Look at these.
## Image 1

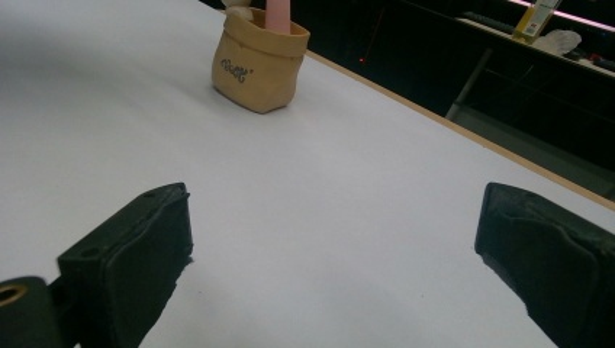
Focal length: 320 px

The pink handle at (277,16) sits 0.29 metres from the camera.
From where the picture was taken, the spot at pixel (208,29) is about 0.48 metres away.
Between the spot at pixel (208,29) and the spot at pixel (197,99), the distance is 0.24 metres.
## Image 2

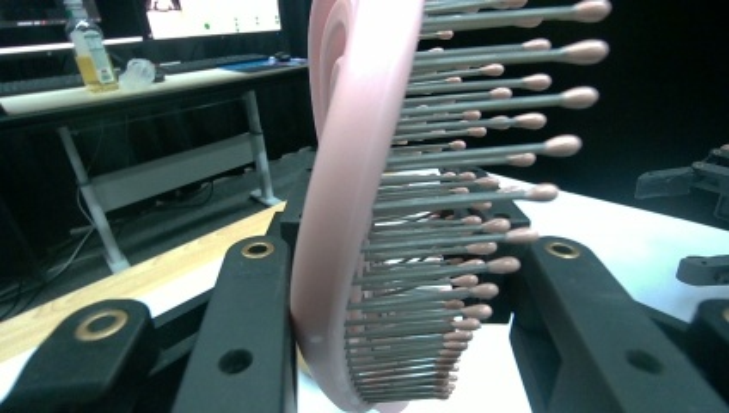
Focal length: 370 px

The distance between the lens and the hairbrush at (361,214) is 0.06 metres.
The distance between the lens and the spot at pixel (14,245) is 1.23 metres.
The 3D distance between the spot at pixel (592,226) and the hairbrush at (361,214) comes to 0.51 metres.
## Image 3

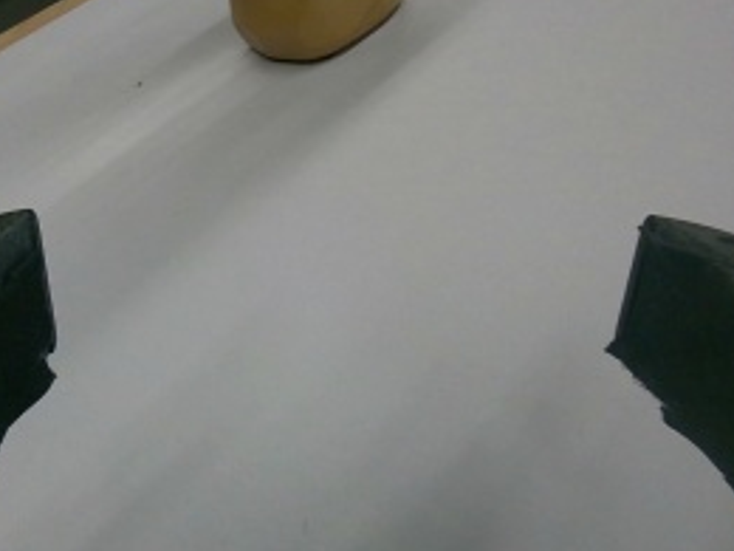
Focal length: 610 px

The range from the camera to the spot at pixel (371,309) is 0.17 metres.
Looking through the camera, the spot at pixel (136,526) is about 0.14 metres away.
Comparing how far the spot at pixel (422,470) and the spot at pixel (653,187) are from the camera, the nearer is the spot at pixel (422,470).
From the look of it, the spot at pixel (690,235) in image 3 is 0.09 metres from the camera.
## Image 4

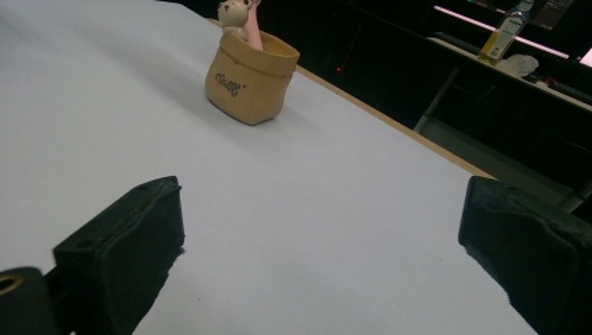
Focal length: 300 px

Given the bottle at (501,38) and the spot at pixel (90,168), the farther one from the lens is the bottle at (501,38).
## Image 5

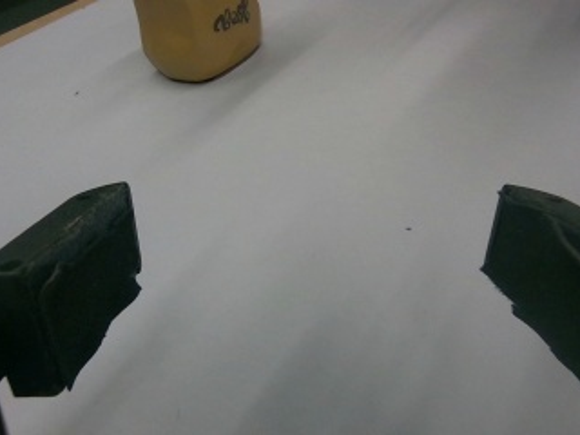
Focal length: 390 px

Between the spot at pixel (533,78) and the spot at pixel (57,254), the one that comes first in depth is the spot at pixel (57,254).
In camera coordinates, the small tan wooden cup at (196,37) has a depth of 0.24 metres.
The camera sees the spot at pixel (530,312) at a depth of 0.08 metres.
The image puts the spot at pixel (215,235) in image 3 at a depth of 0.20 metres.
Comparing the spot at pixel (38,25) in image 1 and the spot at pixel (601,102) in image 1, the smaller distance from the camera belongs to the spot at pixel (38,25) in image 1.
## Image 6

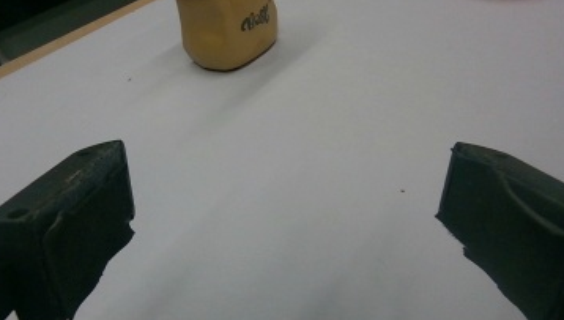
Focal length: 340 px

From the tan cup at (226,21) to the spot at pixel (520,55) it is 0.21 metres.
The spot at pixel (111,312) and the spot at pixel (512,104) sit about 0.25 metres from each other.
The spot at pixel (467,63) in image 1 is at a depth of 1.46 metres.
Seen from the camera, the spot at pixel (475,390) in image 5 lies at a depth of 0.12 metres.
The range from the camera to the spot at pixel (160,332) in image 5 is 0.15 metres.
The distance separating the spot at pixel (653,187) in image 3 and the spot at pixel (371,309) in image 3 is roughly 0.09 metres.
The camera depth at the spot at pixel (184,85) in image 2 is 1.09 metres.
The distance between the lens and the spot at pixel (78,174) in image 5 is 0.21 metres.
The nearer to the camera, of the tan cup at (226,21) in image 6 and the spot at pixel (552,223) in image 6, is the spot at pixel (552,223) in image 6.
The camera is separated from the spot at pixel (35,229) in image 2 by 1.56 metres.
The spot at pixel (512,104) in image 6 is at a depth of 0.22 metres.
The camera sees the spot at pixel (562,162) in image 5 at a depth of 0.18 metres.
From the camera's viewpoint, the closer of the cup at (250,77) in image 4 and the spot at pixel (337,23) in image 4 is the cup at (250,77) in image 4.
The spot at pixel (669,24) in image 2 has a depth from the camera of 0.47 metres.
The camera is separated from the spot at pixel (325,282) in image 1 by 0.17 metres.
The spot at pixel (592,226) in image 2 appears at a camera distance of 0.47 metres.
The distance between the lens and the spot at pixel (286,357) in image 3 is 0.17 metres.
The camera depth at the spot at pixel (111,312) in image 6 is 0.14 metres.
